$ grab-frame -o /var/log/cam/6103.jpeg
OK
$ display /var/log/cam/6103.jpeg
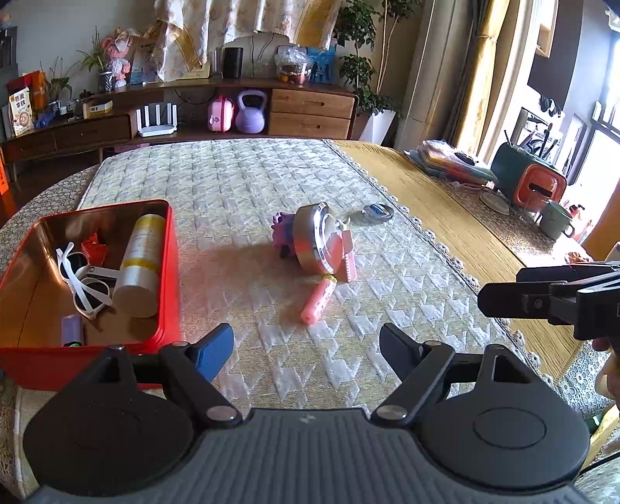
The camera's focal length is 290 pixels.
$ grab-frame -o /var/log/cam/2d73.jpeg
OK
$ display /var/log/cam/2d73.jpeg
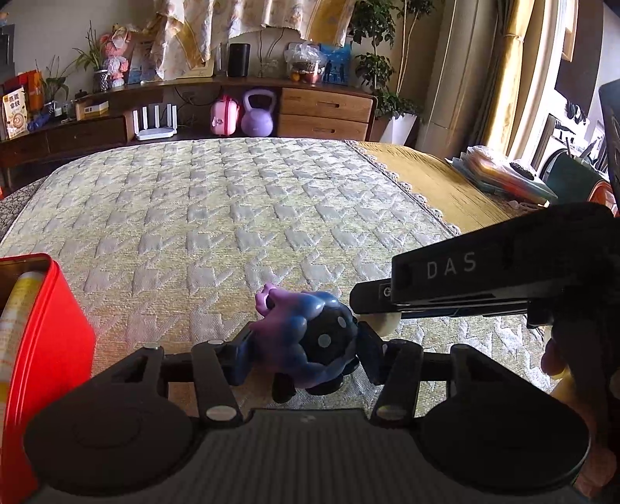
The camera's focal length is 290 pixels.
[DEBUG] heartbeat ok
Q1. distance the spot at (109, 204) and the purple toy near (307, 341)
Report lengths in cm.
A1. About 27.3 cm, straight-line.

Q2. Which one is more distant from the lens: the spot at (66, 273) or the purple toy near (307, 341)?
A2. The spot at (66, 273).

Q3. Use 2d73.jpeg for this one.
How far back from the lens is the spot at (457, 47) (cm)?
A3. I'd estimate 115.2 cm.

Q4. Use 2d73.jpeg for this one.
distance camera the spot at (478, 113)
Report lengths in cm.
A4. It's roughly 133.6 cm from the lens.

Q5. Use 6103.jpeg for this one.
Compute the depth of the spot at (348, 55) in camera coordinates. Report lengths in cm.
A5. 152.7 cm, roughly.

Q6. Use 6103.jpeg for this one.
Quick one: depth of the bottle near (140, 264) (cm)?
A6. About 21.8 cm from the camera.

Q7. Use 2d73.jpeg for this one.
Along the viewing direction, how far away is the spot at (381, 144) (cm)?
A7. Roughly 51.8 cm.

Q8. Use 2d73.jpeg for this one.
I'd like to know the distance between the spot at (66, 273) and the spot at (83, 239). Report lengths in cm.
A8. Just about 4.6 cm.

